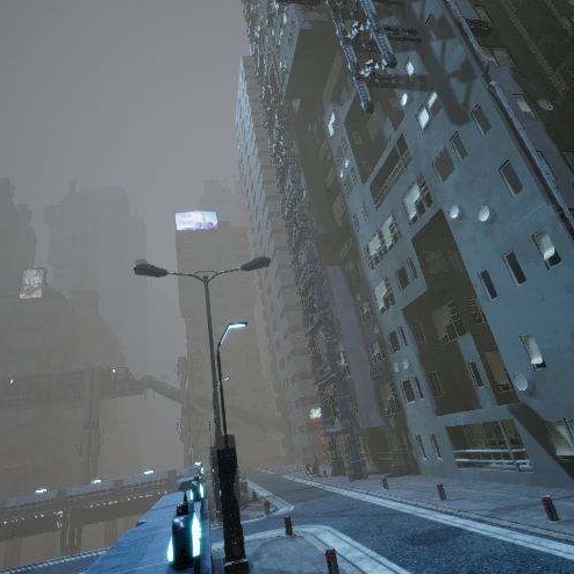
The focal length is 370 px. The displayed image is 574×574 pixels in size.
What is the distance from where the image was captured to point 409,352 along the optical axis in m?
21.7

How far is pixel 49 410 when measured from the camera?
217 ft

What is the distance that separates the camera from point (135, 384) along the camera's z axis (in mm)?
59096

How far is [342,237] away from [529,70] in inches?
654

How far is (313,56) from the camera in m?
28.8

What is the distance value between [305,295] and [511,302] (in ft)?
64.8

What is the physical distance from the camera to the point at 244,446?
69.4m

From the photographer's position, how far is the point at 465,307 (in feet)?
64.0

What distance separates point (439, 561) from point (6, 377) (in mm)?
76888

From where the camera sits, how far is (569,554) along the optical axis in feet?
25.7

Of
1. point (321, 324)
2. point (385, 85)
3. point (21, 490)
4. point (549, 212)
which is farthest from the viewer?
point (21, 490)

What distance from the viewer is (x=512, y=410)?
14960 millimetres

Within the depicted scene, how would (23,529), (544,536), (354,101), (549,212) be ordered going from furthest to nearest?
(23,529)
(354,101)
(549,212)
(544,536)

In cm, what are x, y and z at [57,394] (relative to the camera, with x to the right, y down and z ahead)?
(-3531, 1642, 5658)

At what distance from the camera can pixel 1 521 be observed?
39.3m

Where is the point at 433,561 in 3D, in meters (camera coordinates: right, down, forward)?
(3.29, 6.16, 8.63)

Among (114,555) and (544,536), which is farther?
(544,536)

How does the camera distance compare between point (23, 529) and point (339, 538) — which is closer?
point (339, 538)

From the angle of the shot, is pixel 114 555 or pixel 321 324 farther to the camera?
pixel 321 324

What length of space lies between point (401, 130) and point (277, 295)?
36.2m

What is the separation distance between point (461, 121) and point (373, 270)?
10940mm

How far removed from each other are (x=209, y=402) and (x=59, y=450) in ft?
99.6

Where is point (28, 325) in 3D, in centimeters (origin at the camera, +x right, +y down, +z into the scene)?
(-4985, 738, 7043)
